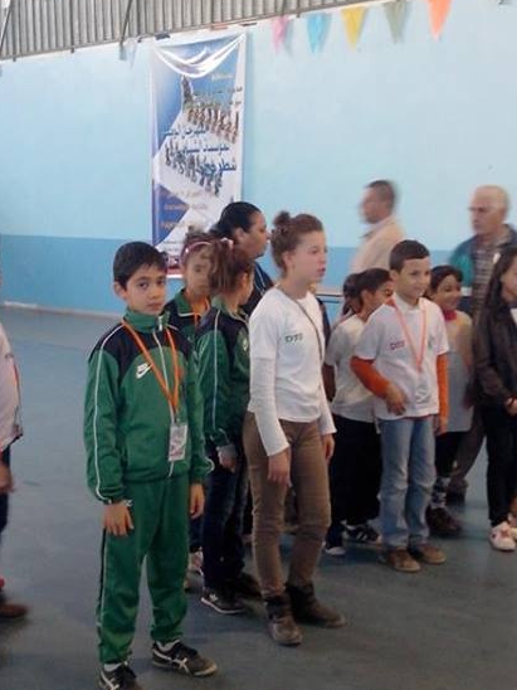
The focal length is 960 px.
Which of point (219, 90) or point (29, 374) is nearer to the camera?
point (29, 374)

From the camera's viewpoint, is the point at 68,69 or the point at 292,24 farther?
the point at 68,69

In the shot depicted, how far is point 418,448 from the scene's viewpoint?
3589 mm

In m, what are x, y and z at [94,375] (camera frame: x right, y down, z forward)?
(-0.42, 0.08, 2.48)

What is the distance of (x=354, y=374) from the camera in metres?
3.72

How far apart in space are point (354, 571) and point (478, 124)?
5799 millimetres

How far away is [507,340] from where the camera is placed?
3701mm

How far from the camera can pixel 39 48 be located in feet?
40.4

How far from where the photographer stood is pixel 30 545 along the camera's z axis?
12.7 ft

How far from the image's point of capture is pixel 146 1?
11.2 m

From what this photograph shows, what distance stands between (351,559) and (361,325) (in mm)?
914

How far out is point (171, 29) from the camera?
35.9 ft

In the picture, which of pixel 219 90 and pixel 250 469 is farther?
pixel 219 90

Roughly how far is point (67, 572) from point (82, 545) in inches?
11.6

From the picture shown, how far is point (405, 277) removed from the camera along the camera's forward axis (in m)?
3.47

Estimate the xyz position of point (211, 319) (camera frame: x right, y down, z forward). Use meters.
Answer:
(-0.15, -0.08, 3.05)

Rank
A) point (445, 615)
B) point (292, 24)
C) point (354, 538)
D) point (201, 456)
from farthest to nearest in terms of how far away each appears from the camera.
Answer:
point (292, 24) → point (354, 538) → point (445, 615) → point (201, 456)

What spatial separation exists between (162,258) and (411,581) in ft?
5.38

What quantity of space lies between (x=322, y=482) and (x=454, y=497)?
1.70 meters

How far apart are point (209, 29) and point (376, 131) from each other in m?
2.57

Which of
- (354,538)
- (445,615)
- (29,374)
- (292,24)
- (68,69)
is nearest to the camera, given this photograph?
(445,615)

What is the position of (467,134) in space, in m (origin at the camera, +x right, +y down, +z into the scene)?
(1.84, -1.86, 8.51)

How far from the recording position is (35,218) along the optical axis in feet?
41.5
